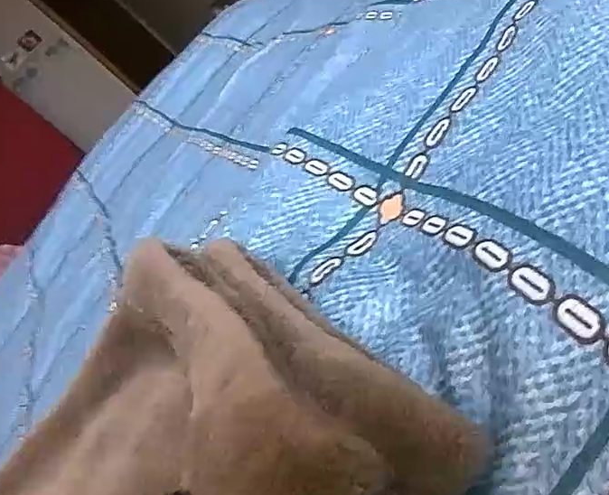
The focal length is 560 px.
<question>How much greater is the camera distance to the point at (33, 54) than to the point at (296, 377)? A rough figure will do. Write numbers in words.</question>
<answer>Three thousand four hundred forty-two millimetres.</answer>
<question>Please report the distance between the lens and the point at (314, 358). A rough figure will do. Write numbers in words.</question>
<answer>One hundred ten millimetres.</answer>
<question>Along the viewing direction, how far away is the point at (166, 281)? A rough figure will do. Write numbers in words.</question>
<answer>One hundred forty-six millimetres.</answer>
